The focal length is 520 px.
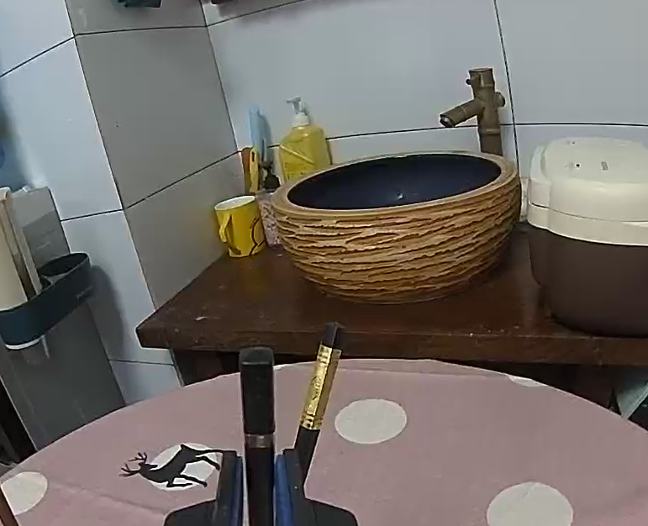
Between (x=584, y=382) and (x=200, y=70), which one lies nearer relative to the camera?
(x=584, y=382)

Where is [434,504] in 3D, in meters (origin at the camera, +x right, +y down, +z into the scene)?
(0.092, 0.187, 0.373)

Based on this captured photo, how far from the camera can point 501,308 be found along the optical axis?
2.122 feet

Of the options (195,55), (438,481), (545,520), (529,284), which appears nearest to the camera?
(545,520)

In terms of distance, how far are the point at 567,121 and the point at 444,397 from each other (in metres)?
0.66

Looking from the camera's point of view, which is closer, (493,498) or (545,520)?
(545,520)

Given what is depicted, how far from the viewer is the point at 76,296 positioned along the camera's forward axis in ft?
2.47

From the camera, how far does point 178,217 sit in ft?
3.02

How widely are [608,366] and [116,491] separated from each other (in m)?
0.60

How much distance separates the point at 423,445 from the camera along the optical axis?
44.2 centimetres

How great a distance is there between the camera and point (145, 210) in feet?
2.75

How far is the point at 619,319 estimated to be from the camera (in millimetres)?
522

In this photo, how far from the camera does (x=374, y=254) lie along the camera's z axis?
647 millimetres

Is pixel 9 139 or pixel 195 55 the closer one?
pixel 9 139

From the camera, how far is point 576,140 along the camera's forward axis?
660 millimetres

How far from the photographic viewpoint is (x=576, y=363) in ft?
1.84

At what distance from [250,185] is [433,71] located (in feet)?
1.44

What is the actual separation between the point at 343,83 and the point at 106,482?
0.84m

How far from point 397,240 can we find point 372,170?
32.9 centimetres

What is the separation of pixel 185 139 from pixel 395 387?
65.1 centimetres

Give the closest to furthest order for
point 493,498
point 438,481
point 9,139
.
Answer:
point 493,498 → point 438,481 → point 9,139

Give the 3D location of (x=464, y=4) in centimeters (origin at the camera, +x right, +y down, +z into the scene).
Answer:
(27.1, -48.6, 85.8)

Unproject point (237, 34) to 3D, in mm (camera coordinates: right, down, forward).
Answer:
(-168, -492, 1016)
